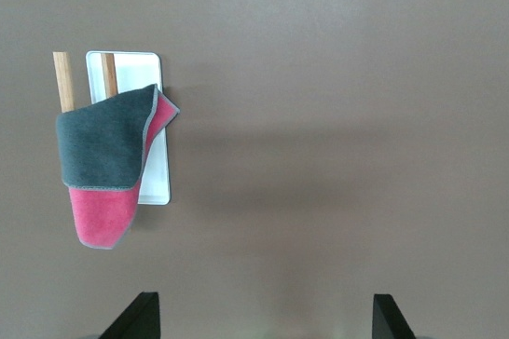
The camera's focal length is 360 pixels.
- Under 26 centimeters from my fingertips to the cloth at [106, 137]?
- no
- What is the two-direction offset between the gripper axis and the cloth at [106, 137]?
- 21.8 centimeters to the left and 7.1 centimeters up
